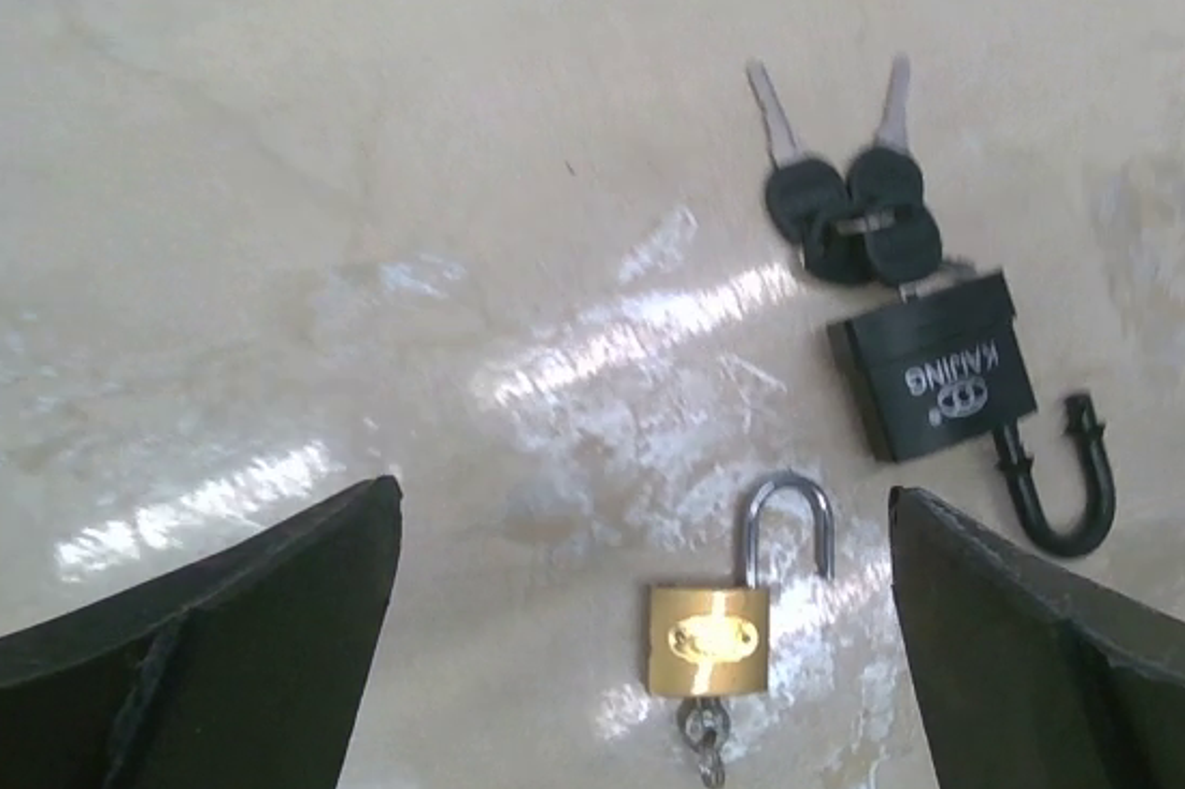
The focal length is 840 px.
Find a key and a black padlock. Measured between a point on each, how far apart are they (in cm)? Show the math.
Key: pixel (805, 188), depth ≈ 27.1 cm
Black padlock: pixel (934, 366), depth ≈ 25.2 cm
Offset across the image ≈ 6.8 cm
Depth offset = 27.1 − 25.2 = 1.9 cm
Distance = √(offset across the image² + depth offset²) = √(6.8² + 1.9²) = 7.1 cm
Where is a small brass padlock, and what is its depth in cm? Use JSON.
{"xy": [708, 633], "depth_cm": 24.3}
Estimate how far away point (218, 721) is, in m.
0.091
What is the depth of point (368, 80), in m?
0.254
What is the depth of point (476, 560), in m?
0.245
